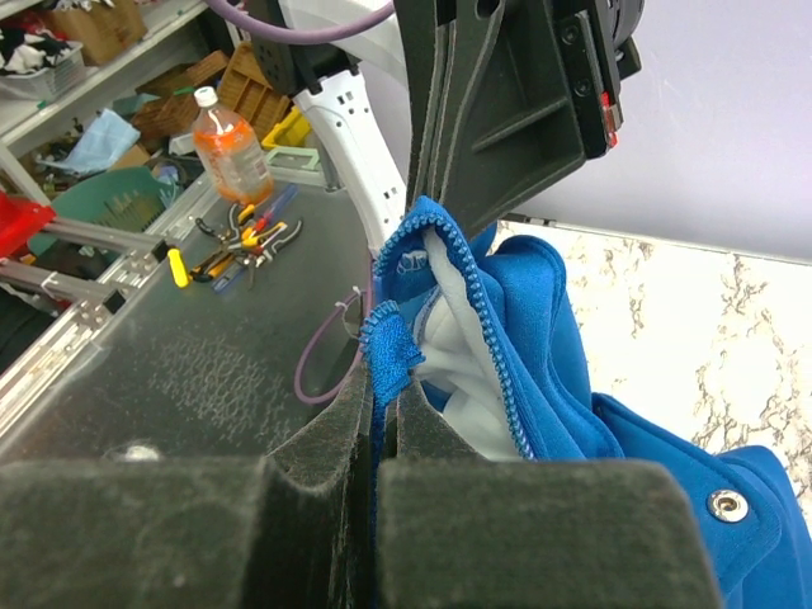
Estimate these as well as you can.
Which is the far one, the bottle @ <226, 145> or the zipper teeth @ <419, 222>? The bottle
Measure the width of the bottle @ <226, 145> from the image. (in mm) Approx. 100 mm
Measure longest side of the bottle @ <226, 145>. (in mm) Approx. 202 mm
what is distance between the zipper teeth @ <419, 222> and the bottle @ <226, 145>
(in mm) Approx. 759 mm
